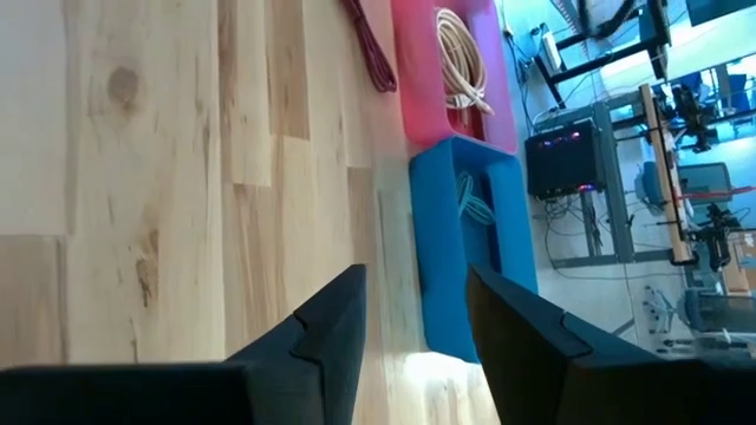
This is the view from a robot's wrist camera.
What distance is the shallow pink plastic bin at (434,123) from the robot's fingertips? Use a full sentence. From the fingertips, the distance to the shallow pink plastic bin comes to 36.1 cm.
